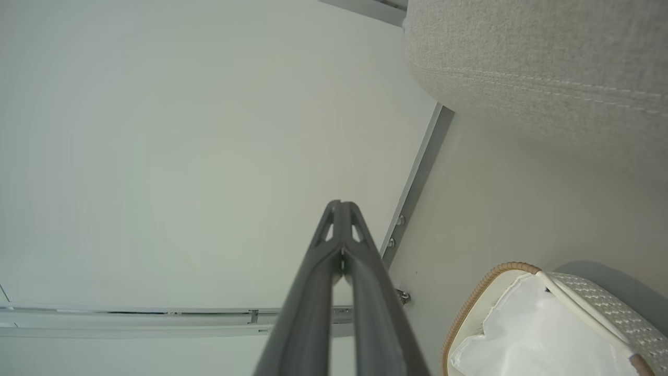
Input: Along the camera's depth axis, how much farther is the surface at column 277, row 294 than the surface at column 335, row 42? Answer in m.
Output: 0.407m
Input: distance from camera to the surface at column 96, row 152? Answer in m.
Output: 0.617m
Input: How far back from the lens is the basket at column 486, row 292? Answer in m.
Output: 0.435m
